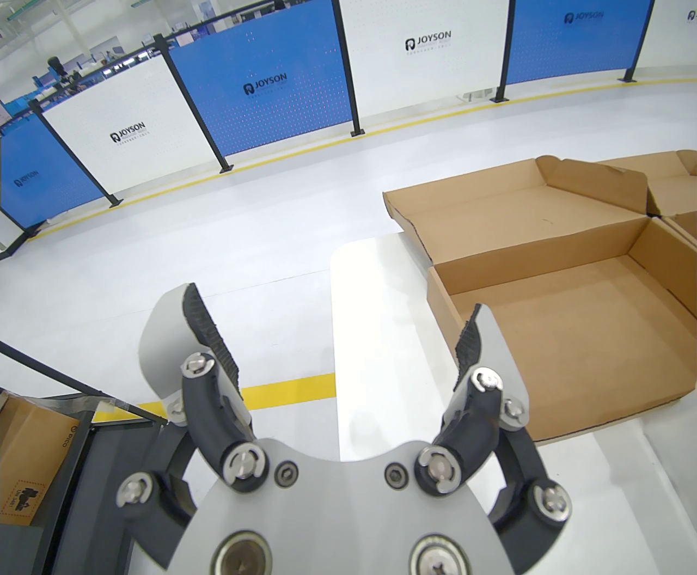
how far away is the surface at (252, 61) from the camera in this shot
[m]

The depth is 2.123 metres.

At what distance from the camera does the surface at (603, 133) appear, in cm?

Depth: 180.0 centimetres.

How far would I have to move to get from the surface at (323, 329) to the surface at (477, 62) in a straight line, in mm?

About 2825 millimetres apart.

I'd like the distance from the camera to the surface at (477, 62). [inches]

It's roughly 87.7 inches from the lens.

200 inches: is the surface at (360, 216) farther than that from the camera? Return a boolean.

false

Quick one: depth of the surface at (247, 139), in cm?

That's 258.7 centimetres.

